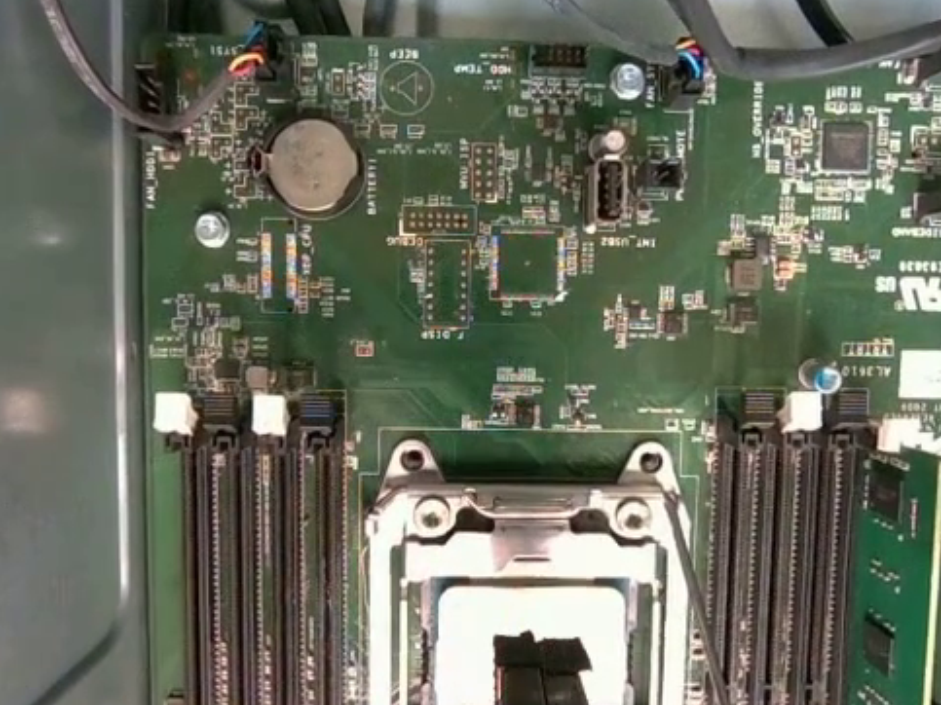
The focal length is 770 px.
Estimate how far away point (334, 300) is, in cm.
17.8
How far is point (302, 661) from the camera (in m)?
0.181
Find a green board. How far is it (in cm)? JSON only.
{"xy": [456, 312], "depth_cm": 17.9}
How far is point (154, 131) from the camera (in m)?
0.164
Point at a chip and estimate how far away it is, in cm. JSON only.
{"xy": [846, 141], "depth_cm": 17.8}
